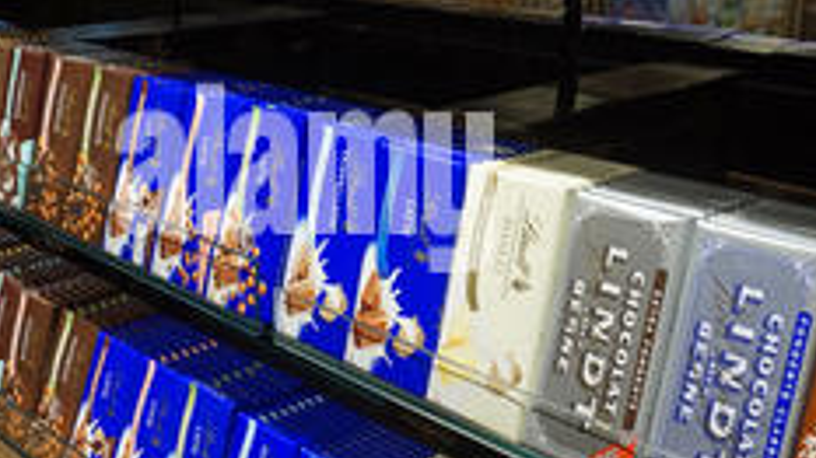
- nearer item, the cream colored box at pixel x=509, y=284 vs point x=425, y=71: cream colored box at pixel x=509, y=284
- the blue chocolate bar package at pixel x=408, y=263 z distance from camera (centimetres): 75.3
- nearer item, point x=110, y=449 vs point x=404, y=82: point x=110, y=449
- camera-to-point x=187, y=239 distance (centimetres): 90.0
- straight-line distance the blue chocolate bar package at pixel x=408, y=263 to point x=187, y=239 (centimetres): 20.6
- distance the cream colored box at pixel x=509, y=284 to point x=404, y=82 (centimetres): 45.0
